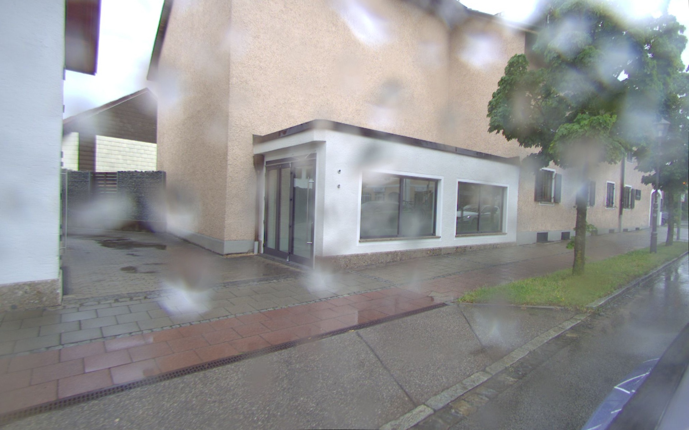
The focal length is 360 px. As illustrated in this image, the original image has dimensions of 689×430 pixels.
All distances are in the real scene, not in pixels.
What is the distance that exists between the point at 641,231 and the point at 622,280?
1729cm

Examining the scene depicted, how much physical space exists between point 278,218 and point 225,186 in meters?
1.74

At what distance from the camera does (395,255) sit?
8.75 m

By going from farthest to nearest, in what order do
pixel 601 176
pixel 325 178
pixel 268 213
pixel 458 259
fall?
pixel 601 176 > pixel 268 213 > pixel 458 259 > pixel 325 178

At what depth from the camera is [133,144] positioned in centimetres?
3240

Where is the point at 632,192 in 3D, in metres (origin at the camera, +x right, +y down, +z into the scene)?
(17.54, -1.05, 21.34)

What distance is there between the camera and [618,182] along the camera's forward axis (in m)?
19.3

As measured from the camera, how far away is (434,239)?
9.78 m

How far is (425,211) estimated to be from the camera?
45.8ft

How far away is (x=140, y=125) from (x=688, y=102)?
36.9 metres

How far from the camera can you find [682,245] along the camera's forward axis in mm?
12529

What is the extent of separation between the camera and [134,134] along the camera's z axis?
32464 mm

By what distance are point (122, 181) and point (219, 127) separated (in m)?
8.45

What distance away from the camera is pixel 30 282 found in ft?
15.0

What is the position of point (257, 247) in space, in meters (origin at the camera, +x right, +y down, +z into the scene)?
(-2.29, 0.96, 9.86)

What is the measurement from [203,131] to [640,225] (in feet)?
84.9

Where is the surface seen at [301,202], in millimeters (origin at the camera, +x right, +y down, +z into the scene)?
(-1138, -229, 10634)

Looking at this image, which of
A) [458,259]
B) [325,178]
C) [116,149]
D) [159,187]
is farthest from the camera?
[116,149]

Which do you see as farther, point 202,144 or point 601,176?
point 601,176

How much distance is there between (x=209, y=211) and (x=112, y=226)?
8.02 m

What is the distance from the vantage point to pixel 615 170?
18.9 m

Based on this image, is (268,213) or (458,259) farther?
(268,213)

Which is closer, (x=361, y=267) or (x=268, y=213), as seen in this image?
(x=361, y=267)
